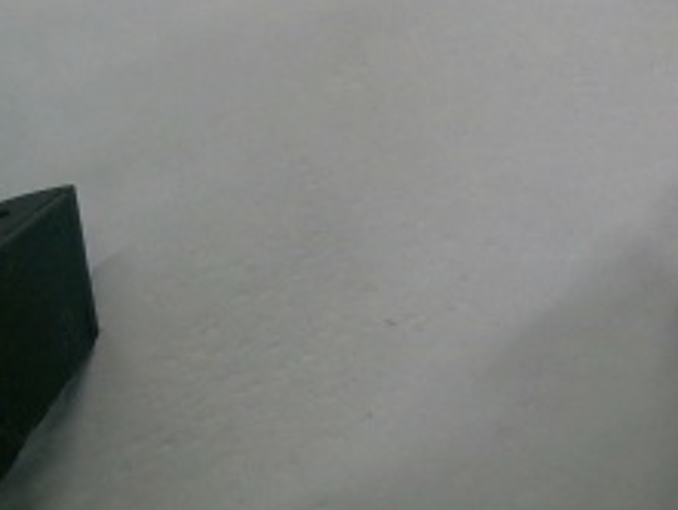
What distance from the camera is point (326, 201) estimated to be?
105mm

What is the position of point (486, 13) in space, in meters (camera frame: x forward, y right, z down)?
(0.119, 0.027, -0.044)

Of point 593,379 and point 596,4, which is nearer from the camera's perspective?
point 593,379

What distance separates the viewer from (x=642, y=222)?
0.338 feet

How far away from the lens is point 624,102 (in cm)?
11.2

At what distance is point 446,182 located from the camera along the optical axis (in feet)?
0.347

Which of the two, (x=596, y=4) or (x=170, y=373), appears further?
(x=596, y=4)

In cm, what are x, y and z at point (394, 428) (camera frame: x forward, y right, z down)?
(9.1, 0.8, 2.4)

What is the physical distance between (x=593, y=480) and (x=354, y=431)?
33 millimetres

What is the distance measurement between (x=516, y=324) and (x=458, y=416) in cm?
1.6

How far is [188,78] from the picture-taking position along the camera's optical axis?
11.4cm

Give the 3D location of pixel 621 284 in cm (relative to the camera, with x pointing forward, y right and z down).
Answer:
(9.9, 4.3, 0.4)

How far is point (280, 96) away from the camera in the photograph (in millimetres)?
112

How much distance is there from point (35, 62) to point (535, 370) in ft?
0.317

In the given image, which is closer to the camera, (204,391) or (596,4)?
(204,391)

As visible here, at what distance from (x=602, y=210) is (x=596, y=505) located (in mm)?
44

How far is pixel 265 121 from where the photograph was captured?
0.110 metres

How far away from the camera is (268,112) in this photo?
111mm

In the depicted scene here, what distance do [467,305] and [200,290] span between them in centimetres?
3.9

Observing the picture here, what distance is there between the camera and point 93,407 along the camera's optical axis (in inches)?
3.64
